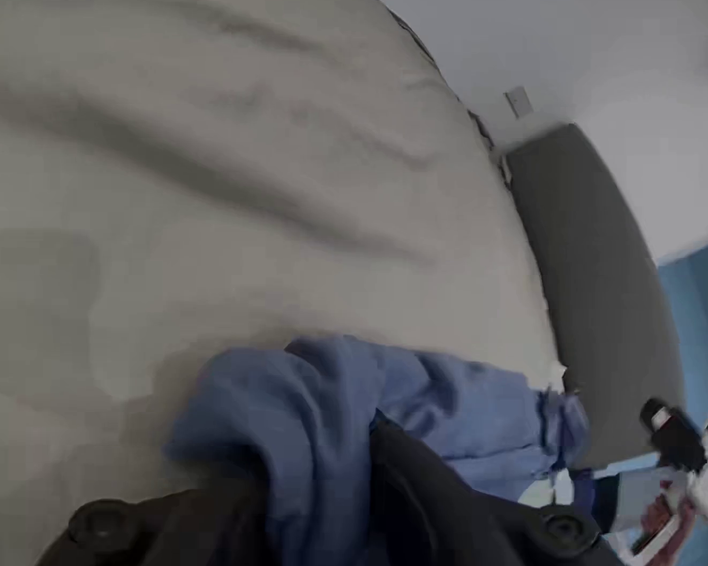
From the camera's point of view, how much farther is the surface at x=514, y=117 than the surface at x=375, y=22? 82.3 cm
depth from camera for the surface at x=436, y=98 45.9 cm
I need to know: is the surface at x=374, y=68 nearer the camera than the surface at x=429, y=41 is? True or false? true
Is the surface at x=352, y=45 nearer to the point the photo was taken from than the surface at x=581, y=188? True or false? true
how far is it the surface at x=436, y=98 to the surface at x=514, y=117 113.1 cm
